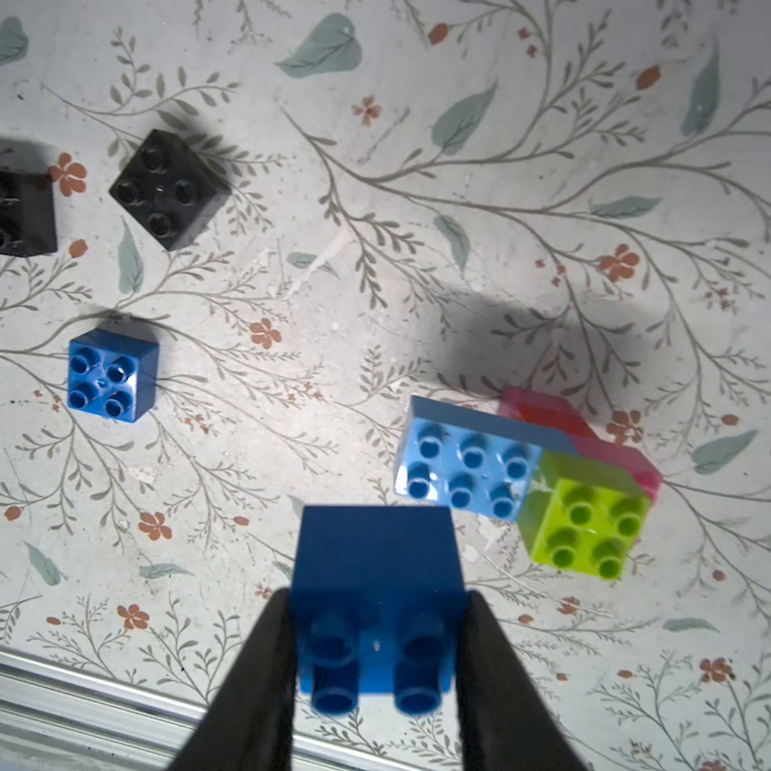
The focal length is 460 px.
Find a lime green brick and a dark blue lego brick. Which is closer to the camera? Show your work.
Lime green brick: pixel (587, 505), depth ≈ 14.8 cm
Dark blue lego brick: pixel (377, 596), depth ≈ 8.1 cm
Comparison: 8.1 < 14.8
Closer to the camera: dark blue lego brick
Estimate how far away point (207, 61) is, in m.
0.186
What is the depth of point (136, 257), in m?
0.209
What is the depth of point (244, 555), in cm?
25.5
